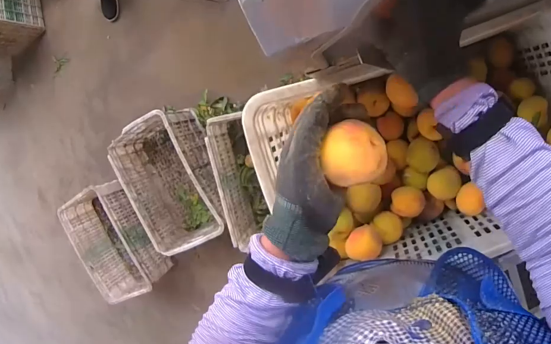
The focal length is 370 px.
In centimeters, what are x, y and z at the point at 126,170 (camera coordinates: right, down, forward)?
(-66.8, 1.6, 154.1)

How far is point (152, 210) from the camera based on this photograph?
1571 mm

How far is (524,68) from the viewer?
22.50 inches

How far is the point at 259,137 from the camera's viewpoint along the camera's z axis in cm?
52.4

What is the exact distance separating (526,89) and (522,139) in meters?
0.39

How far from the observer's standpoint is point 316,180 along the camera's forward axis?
0.32 meters

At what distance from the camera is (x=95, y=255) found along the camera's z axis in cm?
172.8

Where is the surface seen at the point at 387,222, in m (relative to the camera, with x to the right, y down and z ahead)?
(0.203, 0.099, 0.649)

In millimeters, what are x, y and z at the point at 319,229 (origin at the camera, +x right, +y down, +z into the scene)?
(41, 56, 346)

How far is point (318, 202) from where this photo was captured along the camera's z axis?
0.33 metres

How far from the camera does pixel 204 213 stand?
1.71 meters

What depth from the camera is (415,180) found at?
2.197ft

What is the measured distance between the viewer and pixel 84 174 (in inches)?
81.94

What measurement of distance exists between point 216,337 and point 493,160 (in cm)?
32.3
